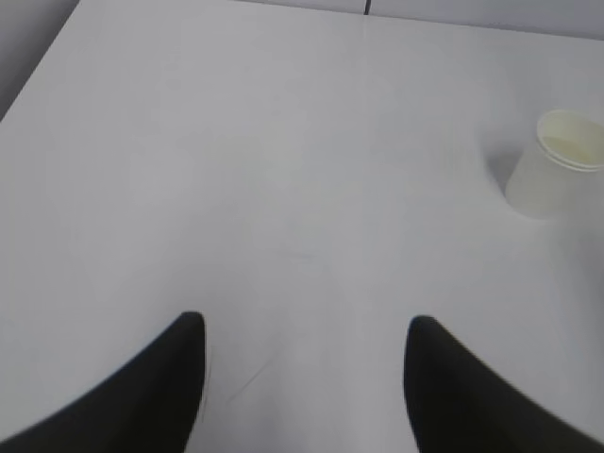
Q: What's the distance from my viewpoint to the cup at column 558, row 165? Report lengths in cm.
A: The depth is 40.1 cm.
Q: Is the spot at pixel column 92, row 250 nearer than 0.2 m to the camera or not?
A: Nope.
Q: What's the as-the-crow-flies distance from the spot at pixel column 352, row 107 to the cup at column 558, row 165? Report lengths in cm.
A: Straight line: 22.2 cm.
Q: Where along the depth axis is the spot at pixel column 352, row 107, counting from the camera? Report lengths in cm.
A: Approximately 53.1 cm.
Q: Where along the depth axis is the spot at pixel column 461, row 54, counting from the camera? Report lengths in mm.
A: It's roughly 616 mm from the lens.
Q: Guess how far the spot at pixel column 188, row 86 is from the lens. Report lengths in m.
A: Its depth is about 0.526 m.
